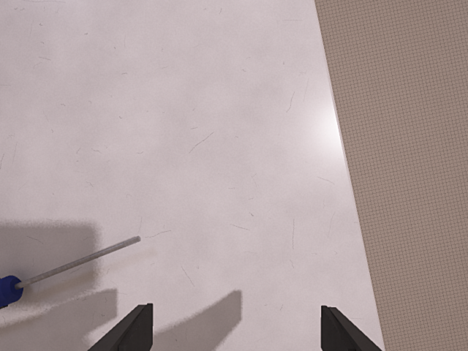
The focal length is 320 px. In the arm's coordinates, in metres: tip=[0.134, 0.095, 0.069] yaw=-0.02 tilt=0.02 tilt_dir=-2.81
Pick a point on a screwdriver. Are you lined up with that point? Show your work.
Screwdriver: at (15, 286)
Spot straight below the gripper: (239, 263)
Gap right in the picture ≈ -0.137 m
Gap up in the picture ≈ -0.014 m
Picture right, in the arm's axes = (cos(yaw), sin(yaw)) = (cos(-0.02), sin(-0.02)) = (1.000, -0.020)
Picture up, in the arm's axes = (-sin(yaw), cos(yaw)) = (0.020, 1.000)
Move = gap right · picture right + gap up · picture up = -0.137 · (1.000, -0.020) + (-0.014) · (0.020, 1.000) = (-0.137, -0.011) m
New position = tip + move = (0.134, 0.095) + (-0.137, -0.011) = (-0.003, 0.084) m
Distance to move = √((-0.137)² + (-0.011)²) = 0.137 m
Lined up (within 0.02 m)? 0.137 ≥ 0.02, so no
